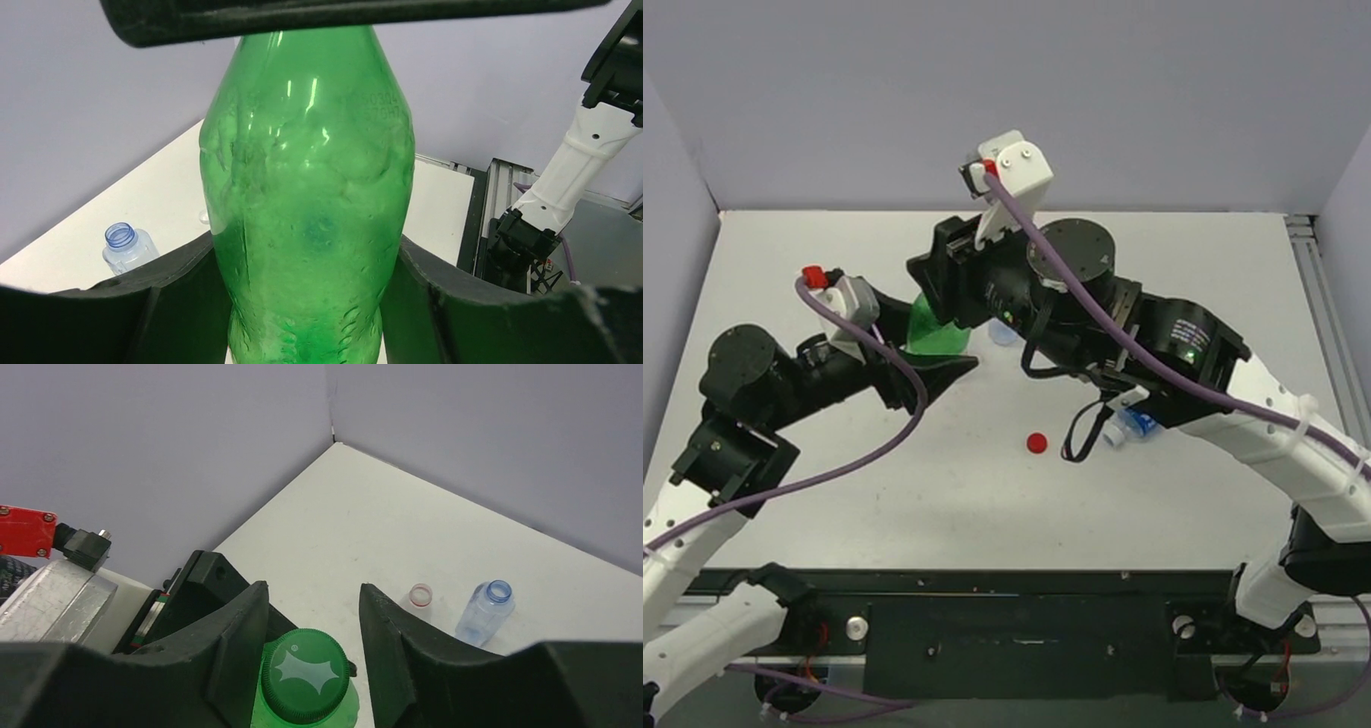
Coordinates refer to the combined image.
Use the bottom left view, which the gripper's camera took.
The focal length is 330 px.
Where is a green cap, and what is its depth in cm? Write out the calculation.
Location: (308, 673)
Edge pixels: (262, 676), (349, 676)
Size in the image = 349 - 262 = 87 px
Physical size ~ 2.9 cm
Depth = focal length * physical size / size in the image = 330 * 2.9 / 87 = 11.0 cm
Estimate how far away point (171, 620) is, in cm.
17.0
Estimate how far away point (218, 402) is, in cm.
61.5
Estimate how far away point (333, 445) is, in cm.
93.4
